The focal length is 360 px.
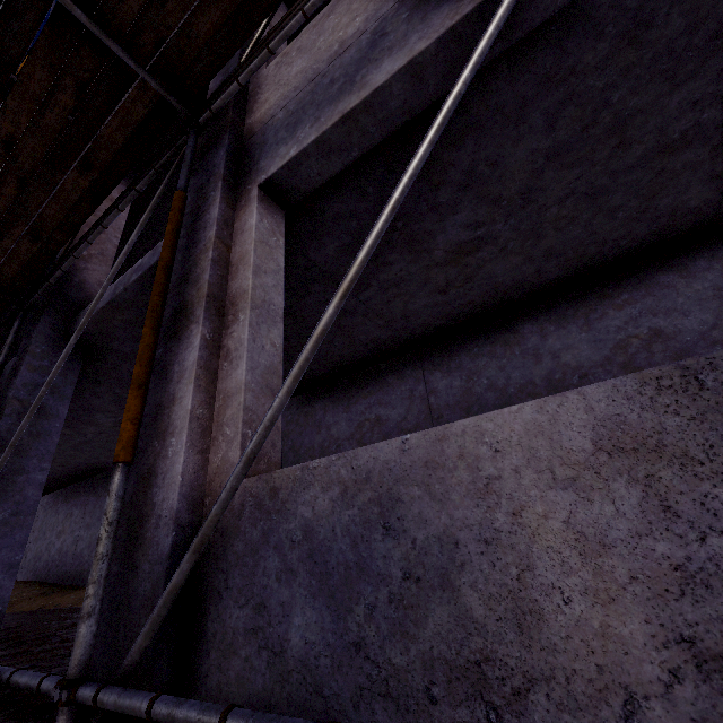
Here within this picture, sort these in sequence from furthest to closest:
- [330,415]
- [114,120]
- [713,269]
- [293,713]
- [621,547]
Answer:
1. [330,415]
2. [713,269]
3. [114,120]
4. [293,713]
5. [621,547]

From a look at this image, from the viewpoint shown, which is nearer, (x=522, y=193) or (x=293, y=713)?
(x=293, y=713)

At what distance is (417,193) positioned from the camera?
139 inches

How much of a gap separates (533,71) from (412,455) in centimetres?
308

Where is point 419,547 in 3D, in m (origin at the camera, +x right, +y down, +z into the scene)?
(0.19, 0.59, 1.15)

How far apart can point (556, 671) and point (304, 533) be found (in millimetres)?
892

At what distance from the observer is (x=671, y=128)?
3180 millimetres

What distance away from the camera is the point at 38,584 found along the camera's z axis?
35.1 ft

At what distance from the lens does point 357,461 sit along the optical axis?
4.59 feet

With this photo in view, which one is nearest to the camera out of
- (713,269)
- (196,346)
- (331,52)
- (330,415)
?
(196,346)

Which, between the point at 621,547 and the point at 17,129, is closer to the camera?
the point at 621,547

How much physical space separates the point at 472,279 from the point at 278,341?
3261 millimetres

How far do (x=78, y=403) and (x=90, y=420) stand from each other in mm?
977

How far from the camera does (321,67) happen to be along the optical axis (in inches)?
113

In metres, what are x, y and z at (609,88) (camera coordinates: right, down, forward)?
(1.95, -2.15, 2.85)

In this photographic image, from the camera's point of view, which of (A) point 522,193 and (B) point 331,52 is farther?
(A) point 522,193

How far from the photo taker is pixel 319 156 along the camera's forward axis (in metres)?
2.63

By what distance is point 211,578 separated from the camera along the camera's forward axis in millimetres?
1632

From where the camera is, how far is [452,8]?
2.09 m

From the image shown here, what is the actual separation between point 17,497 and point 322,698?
4.94 metres

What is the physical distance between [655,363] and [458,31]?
4122mm

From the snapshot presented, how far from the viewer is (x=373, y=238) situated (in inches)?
53.8

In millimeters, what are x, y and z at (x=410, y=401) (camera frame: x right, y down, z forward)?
(814, 664, 5988)
